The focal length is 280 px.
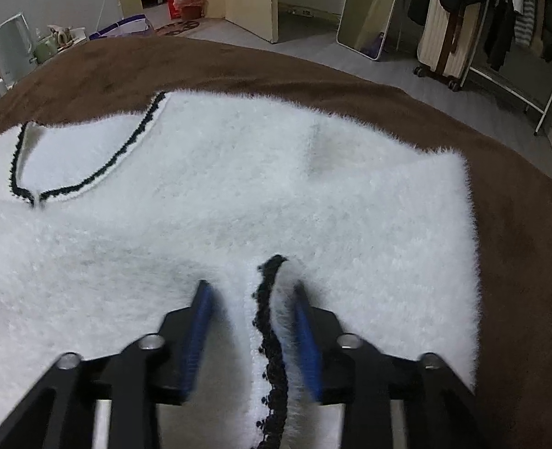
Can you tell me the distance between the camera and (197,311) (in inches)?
3.63

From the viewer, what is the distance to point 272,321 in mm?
101

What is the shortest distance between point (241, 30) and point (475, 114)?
1.402 m

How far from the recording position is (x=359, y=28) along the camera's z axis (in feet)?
4.132

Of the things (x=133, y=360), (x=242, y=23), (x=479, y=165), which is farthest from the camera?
(x=242, y=23)

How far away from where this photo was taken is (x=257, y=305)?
0.106m

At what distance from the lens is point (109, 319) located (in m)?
0.102

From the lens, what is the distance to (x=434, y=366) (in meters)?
0.068

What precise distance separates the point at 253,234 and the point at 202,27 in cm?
201.3

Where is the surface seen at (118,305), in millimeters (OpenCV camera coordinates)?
(-67, 35, 106)

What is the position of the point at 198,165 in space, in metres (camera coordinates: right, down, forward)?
(-0.040, -0.030, 0.142)

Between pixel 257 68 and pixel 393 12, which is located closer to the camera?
pixel 257 68

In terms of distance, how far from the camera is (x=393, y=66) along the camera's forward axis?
1.168m

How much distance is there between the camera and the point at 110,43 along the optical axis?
25.5 centimetres

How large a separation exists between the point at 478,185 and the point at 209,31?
186.5 centimetres

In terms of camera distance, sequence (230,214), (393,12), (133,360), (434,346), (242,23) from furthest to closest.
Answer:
(242,23) > (393,12) > (230,214) > (434,346) > (133,360)

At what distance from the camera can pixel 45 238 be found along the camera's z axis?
0.114m

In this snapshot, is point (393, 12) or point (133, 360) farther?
point (393, 12)

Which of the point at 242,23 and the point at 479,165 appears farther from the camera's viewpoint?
the point at 242,23

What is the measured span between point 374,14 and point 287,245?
1.625 metres

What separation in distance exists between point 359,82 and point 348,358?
0.195m

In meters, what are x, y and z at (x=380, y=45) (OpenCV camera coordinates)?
(0.555, -0.893, 1.168)

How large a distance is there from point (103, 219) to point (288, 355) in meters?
0.109
